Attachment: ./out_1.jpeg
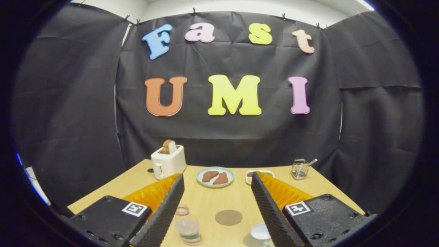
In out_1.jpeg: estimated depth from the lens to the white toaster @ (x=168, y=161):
61.3 cm
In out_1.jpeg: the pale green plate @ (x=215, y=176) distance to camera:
70.1 cm
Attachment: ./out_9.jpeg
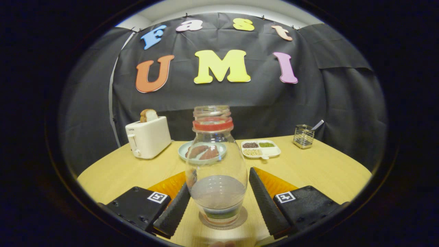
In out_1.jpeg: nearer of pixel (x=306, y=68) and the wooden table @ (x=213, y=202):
The wooden table @ (x=213, y=202)
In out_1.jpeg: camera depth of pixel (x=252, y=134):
89.1 cm
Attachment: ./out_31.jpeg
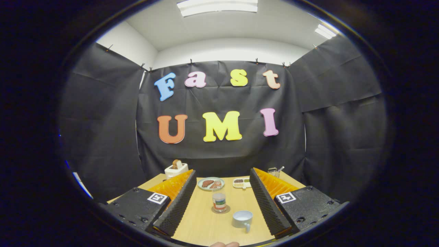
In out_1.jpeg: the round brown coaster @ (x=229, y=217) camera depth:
36.8 cm
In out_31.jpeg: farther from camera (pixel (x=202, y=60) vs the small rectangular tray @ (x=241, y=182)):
Pixel (x=202, y=60)
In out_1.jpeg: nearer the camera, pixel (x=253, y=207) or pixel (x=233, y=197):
Pixel (x=253, y=207)
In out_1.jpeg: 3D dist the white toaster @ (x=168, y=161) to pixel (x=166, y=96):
52.4 cm
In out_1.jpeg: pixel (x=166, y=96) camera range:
90.3 cm
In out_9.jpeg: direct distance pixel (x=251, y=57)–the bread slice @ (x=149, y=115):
72.0 cm
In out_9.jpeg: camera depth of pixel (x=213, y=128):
9.2 cm
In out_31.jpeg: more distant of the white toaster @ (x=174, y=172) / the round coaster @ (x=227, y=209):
The white toaster
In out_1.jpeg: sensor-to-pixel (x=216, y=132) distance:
90.0 cm
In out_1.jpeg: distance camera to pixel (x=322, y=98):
86.0 cm
